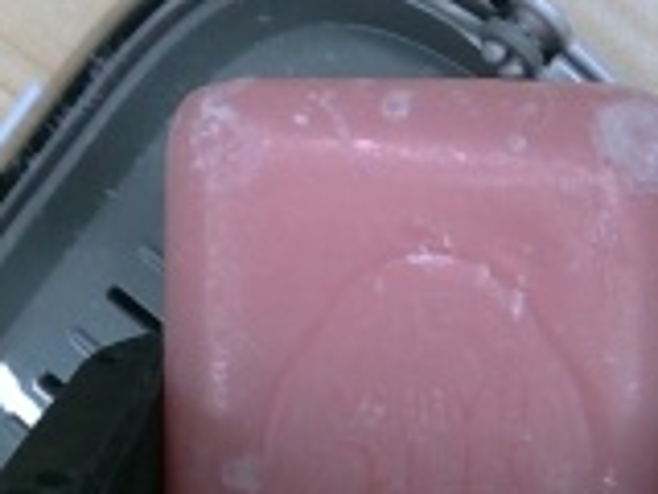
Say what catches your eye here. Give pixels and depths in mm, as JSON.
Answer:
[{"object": "pink rectangular soap bar", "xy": [421, 467], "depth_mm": 81}]

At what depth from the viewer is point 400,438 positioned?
0.081 metres

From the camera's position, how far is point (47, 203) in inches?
4.80

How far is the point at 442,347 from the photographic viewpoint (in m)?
0.082

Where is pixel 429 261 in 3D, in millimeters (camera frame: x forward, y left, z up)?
(82, -9, -1)

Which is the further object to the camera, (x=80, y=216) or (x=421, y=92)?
(x=80, y=216)

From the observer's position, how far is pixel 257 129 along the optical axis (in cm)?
8.4

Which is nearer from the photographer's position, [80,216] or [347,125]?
[347,125]

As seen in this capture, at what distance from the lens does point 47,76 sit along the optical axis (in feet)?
0.527

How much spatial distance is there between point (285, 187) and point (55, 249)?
0.056m

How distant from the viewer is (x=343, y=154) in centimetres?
8.3

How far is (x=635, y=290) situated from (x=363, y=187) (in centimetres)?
2.7

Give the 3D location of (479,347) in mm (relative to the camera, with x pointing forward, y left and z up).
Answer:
(82, -14, -9)

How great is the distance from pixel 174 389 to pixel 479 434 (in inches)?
1.16

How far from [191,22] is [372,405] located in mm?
64

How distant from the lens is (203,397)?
8.4cm

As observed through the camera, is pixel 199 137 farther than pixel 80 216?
No

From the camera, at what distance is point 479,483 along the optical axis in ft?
0.265
